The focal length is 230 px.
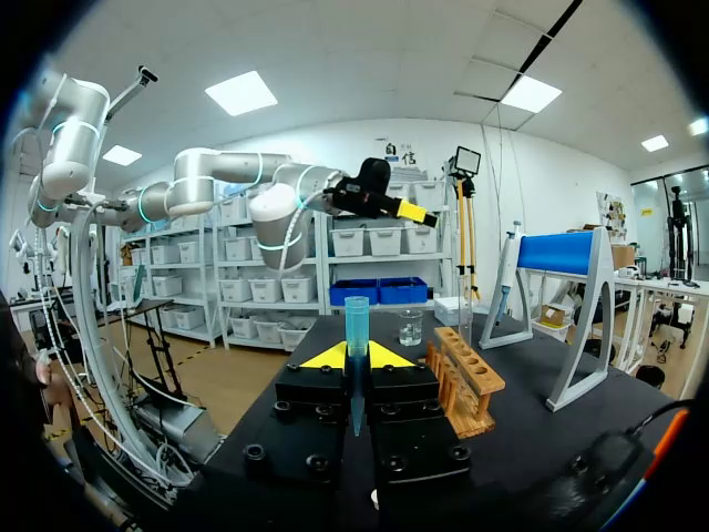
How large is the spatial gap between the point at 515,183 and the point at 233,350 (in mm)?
3939

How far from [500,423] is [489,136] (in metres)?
3.258

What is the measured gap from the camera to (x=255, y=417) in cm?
28.2

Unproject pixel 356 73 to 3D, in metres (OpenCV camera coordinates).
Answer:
(-0.030, -1.718, 1.663)

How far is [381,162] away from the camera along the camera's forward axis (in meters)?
0.401

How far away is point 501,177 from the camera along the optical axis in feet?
8.027

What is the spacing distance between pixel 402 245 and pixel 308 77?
1829 millimetres

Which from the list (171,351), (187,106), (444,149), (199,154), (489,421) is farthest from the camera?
(444,149)

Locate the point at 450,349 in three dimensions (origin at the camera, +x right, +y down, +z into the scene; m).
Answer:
(0.150, 0.149, 0.345)

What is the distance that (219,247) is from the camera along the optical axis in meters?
2.388

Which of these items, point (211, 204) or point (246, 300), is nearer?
point (211, 204)

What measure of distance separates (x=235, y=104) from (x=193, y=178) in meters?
2.165

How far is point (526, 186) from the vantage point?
7.968ft

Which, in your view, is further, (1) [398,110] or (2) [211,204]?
(1) [398,110]

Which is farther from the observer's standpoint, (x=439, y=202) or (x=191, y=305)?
(x=191, y=305)

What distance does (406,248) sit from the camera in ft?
6.600

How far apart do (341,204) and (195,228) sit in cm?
257.7

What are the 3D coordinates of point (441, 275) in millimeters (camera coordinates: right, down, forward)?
(879, 171, 2398)

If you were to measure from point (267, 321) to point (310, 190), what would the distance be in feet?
6.612

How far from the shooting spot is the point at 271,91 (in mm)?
1785

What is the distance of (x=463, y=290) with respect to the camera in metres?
0.310

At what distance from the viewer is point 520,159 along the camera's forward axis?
7.940 feet

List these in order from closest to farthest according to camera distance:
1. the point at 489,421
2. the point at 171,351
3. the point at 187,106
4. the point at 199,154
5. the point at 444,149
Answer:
the point at 489,421 < the point at 199,154 < the point at 187,106 < the point at 171,351 < the point at 444,149
